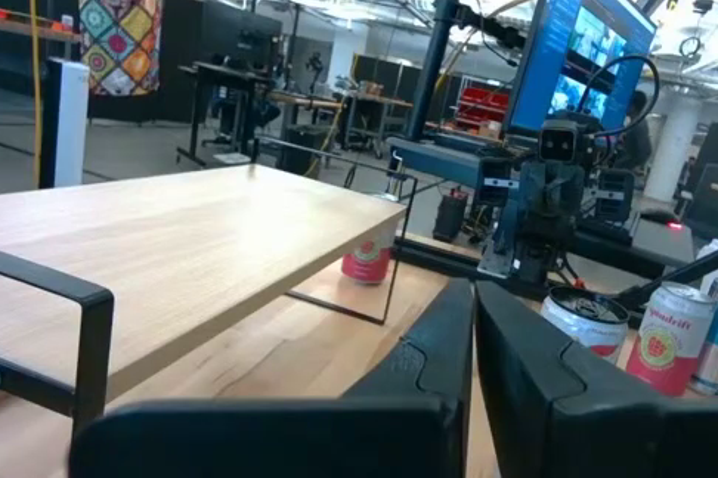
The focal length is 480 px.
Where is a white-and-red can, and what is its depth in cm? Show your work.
Pixel: (581, 313)
Opposite edges: (548, 296), (624, 338)
Apparent size = √((624 - 548)² + (338 - 296)²) = 87 px
Physical size ≈ 5.4 cm
Distance = focal length × physical size / apparent size = 480 × 5.4 / 87 = 29.8 cm
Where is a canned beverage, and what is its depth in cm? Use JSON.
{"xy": [680, 309], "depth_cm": 52.0}
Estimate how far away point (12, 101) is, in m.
4.00
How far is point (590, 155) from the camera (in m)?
0.64
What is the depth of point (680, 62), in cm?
433.3
